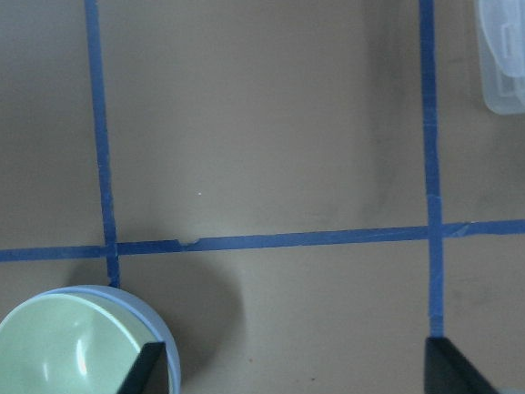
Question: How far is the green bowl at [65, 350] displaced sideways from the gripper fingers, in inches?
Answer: left by 6.5 in

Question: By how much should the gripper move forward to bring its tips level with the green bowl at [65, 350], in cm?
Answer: 15.7 cm

